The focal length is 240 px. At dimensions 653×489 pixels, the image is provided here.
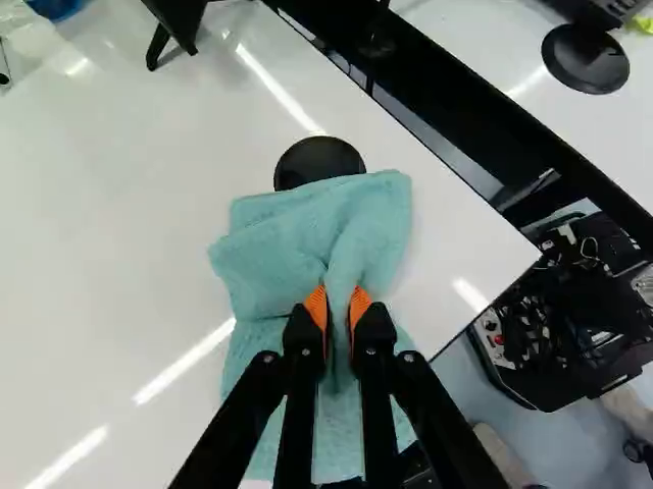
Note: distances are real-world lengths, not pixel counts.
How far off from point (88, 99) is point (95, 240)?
0.586 feet

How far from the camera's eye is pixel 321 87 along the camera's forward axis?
0.826 ft

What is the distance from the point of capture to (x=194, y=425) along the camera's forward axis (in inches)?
7.74

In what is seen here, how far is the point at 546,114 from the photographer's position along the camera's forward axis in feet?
0.72

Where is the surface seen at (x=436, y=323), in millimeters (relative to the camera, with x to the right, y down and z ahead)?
(82, 57, 199)

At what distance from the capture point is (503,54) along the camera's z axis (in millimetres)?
236

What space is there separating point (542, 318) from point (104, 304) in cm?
96.9

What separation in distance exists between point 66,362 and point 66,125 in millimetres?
259

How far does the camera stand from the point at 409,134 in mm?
235

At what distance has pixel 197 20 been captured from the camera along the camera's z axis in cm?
21.5

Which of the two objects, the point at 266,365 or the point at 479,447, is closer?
the point at 479,447

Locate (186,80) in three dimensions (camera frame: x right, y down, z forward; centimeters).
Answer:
(-16.6, -19.2, 26.7)

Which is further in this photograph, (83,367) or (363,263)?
(83,367)

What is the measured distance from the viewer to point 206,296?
8.56 inches

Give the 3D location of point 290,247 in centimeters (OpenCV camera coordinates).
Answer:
(-3.6, -0.5, 19.6)

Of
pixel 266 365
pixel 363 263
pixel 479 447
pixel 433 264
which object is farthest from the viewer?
pixel 433 264

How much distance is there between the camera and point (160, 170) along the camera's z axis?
24.7cm

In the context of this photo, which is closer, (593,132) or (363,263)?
(363,263)

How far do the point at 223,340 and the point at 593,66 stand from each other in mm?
434

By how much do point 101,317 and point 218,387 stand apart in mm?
131

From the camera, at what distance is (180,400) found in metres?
0.20

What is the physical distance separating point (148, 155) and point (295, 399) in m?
0.28

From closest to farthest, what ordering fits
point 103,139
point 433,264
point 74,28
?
1. point 433,264
2. point 103,139
3. point 74,28
